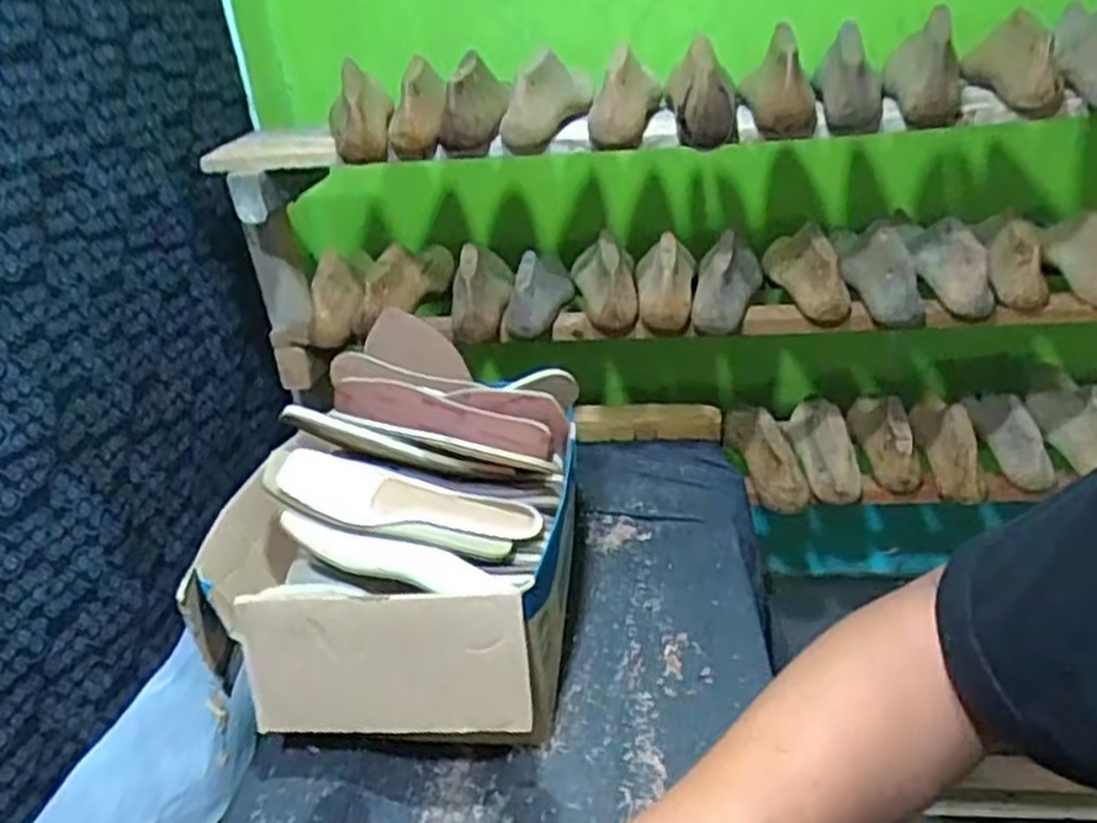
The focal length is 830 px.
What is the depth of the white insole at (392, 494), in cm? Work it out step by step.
Edges: (277, 473), (529, 539)
True size: about 25.4 cm
Apparent size = sqrt((529 - 277)^2 + (539 - 473)^2) = 260 px
Distance = focal length * true size / apparent size = 830 * 25.4 / 260 = 81.1 cm
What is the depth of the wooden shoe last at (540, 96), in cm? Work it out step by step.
Edges: (506, 148), (580, 74)
True size: about 12.3 cm
Apparent size = sqrt((580 - 506)^2 + (148 - 74)^2) = 105 px
Distance = focal length * true size / apparent size = 830 * 12.3 / 105 = 97.2 cm
